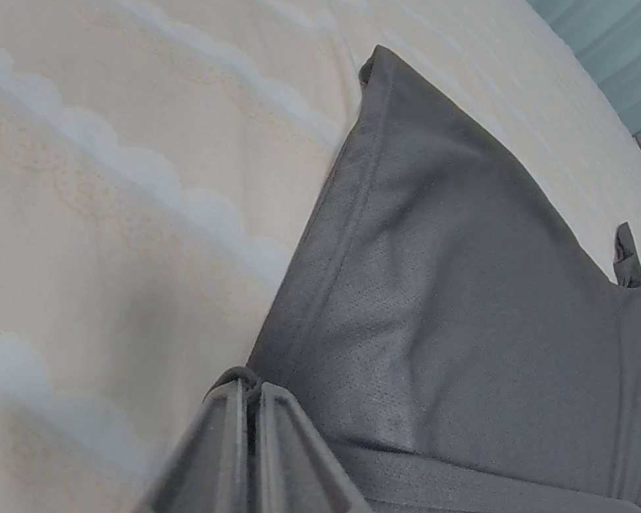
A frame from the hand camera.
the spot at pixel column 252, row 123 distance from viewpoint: 6 inches
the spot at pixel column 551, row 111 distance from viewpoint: 16 inches
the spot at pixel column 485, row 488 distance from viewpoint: 6 inches
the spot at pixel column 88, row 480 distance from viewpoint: 3 inches
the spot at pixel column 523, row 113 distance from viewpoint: 13 inches
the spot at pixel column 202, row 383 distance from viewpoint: 4 inches
